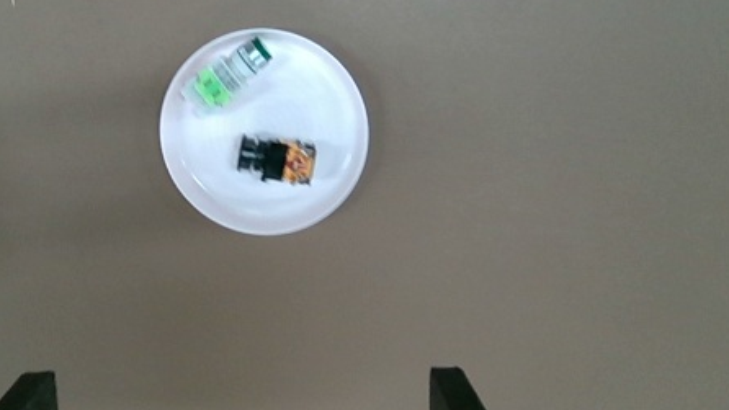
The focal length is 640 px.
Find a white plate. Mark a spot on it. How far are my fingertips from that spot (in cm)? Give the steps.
Where the fingertips would meet: at (243, 381), depth ~ 16.4 cm
White plate: at (304, 98), depth ~ 56.7 cm
Forward = object depth - fingertip depth = 56.7 - 16.4 = 40.3 cm
Right of the fingertips ~ 2.9 cm
Down from the fingertips ~ -10.7 cm
Straight-line distance = sqrt(forward**2 + right**2 + down**2) = sqrt(40.3**2 + 2.9**2 + (-10.7)**2) = 41.8 cm
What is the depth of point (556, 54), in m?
0.548
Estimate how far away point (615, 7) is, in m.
0.537
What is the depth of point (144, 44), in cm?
56.9
